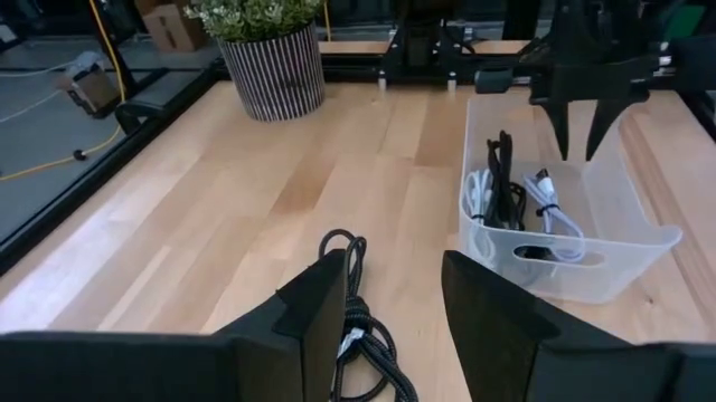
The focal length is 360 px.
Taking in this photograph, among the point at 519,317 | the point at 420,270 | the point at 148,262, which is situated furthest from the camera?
the point at 148,262

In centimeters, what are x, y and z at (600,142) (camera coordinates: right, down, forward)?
(22.3, -5.9, 33.5)

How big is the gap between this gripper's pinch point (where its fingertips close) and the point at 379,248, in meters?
0.238

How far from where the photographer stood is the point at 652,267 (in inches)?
11.99

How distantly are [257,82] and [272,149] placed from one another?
0.095m

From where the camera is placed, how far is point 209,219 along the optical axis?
1.315ft

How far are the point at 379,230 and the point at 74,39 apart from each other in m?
5.461

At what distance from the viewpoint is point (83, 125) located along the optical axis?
110.22 inches

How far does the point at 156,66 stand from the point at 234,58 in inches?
144.48

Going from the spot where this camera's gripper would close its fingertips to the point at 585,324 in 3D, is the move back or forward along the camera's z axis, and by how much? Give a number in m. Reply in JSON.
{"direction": "back", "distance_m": 0.046}

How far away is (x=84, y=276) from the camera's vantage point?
1.171ft

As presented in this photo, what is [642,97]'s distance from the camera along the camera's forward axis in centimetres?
26.2

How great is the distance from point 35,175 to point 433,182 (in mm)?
2920

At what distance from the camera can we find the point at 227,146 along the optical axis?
1.656 ft

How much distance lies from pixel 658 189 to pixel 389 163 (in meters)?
0.281

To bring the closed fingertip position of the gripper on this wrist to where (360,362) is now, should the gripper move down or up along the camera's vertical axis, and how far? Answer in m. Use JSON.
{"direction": "down", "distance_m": 0.100}

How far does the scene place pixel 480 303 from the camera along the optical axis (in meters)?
0.077

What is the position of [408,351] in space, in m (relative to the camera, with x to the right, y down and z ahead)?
(0.036, 0.111, 0.274)

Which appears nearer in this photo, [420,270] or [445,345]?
[445,345]

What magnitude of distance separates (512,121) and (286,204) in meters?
0.313

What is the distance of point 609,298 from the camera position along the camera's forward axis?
27.9 cm

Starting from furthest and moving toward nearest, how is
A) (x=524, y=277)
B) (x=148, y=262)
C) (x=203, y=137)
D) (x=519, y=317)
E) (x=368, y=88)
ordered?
(x=368, y=88), (x=203, y=137), (x=148, y=262), (x=524, y=277), (x=519, y=317)

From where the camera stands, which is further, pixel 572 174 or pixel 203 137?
pixel 203 137

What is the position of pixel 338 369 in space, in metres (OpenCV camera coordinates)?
(-0.016, 0.118, 0.260)

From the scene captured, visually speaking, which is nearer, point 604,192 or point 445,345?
point 445,345

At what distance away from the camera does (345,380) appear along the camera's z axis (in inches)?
10.37

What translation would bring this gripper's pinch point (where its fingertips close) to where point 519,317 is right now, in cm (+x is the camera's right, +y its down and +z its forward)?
(1.8, 0.1, -4.5)
